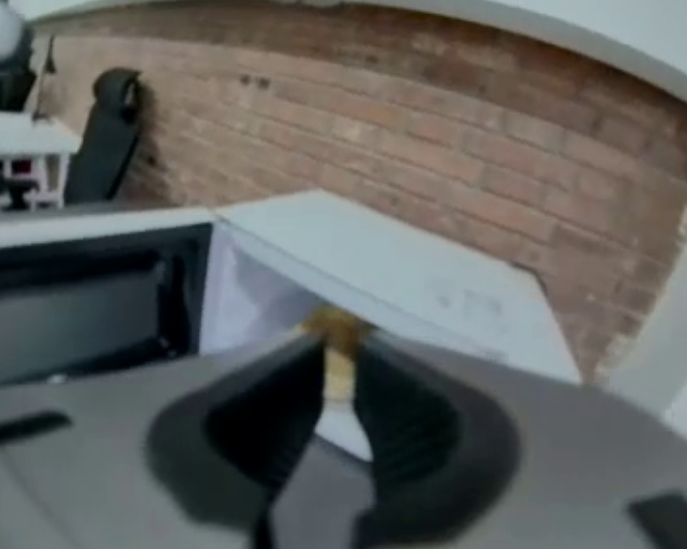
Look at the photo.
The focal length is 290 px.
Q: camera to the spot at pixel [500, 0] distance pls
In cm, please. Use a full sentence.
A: The camera sees the spot at pixel [500, 0] at a depth of 28.9 cm.
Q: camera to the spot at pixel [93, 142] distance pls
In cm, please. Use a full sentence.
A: The camera sees the spot at pixel [93, 142] at a depth of 81.9 cm.
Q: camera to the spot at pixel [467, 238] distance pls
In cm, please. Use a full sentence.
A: The camera sees the spot at pixel [467, 238] at a depth of 57.5 cm.
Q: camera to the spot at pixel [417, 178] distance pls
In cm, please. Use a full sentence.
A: The camera sees the spot at pixel [417, 178] at a depth of 57.1 cm.
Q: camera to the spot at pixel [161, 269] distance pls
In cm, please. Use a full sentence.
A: The camera sees the spot at pixel [161, 269] at a depth of 30.8 cm.
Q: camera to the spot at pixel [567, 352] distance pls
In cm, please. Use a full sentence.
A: The camera sees the spot at pixel [567, 352] at a depth of 26.9 cm.
